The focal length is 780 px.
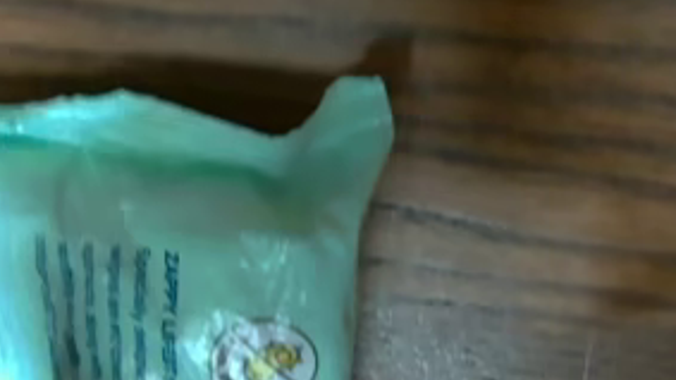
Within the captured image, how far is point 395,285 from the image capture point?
4.49 inches

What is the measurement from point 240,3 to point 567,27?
42 mm

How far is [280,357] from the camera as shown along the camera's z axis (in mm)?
94

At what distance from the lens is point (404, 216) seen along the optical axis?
11.0 cm

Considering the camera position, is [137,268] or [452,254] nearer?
[137,268]

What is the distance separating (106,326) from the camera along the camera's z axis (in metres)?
0.093

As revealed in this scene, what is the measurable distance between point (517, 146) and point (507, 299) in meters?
0.023

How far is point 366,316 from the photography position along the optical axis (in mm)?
117

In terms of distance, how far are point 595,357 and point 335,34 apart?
2.38 inches

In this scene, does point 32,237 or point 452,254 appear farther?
point 452,254

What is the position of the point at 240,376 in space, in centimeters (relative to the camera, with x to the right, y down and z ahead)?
(-1.2, 2.2, 9.4)

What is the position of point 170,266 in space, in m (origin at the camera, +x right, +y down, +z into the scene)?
(-0.019, 0.009, 0.089)

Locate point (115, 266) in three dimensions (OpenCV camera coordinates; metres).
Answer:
(-0.025, 0.009, 0.090)

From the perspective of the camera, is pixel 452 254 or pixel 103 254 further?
pixel 452 254

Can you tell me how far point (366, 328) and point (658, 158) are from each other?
4.8 cm

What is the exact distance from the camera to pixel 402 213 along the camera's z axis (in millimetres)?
110

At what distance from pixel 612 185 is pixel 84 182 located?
0.068m

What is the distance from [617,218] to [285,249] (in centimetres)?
4.8

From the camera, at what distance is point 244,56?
104mm

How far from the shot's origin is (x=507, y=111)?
10.2cm

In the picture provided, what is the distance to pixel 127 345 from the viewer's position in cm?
9.4
